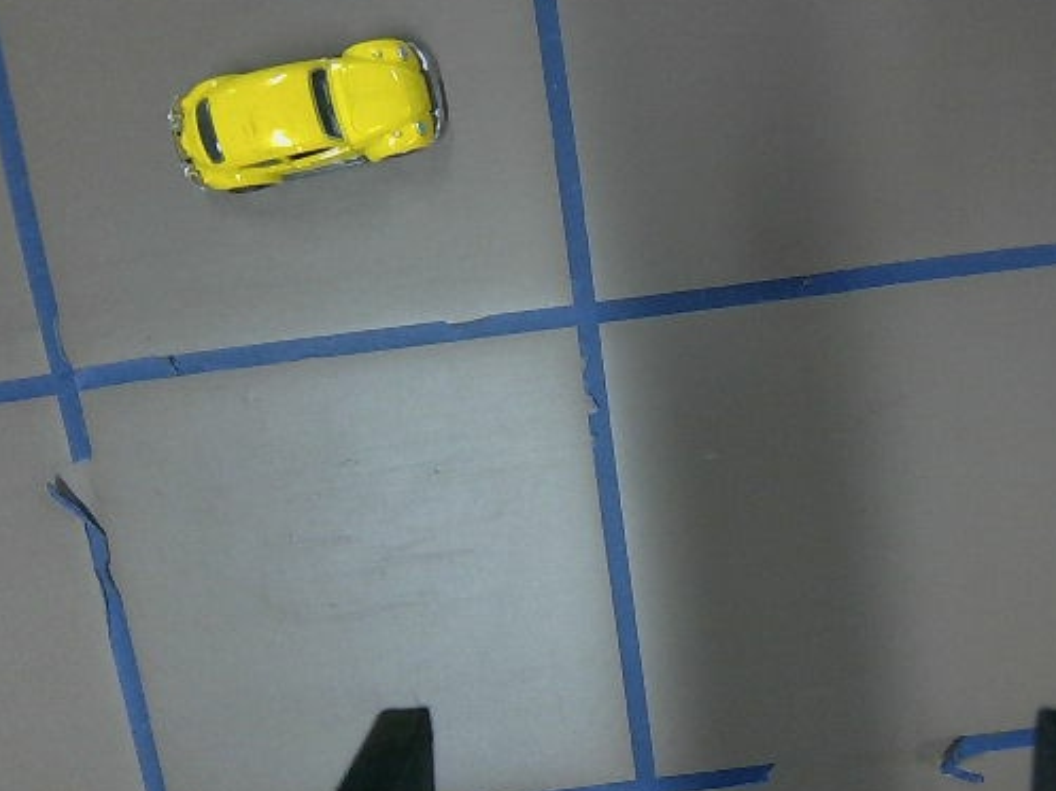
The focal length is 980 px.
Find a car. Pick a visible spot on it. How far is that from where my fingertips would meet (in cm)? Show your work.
Where the fingertips would meet: pixel (725, 733), depth ≈ 16.0 cm
Car: pixel (253, 130), depth ≈ 40.5 cm
Forward = object depth − fingertip depth = 40.5 − 16.0 = 24.5 cm
Right of the fingertips ≈ -17.6 cm
Down from the fingertips ≈ -15.9 cm
Total distance = √(forward² + right² + down²) = √(24.5² + (-17.6)² + (-15.9)²) = 34.1 cm
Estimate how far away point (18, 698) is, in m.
0.476
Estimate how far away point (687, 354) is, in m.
0.455
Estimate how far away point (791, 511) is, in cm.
47.0
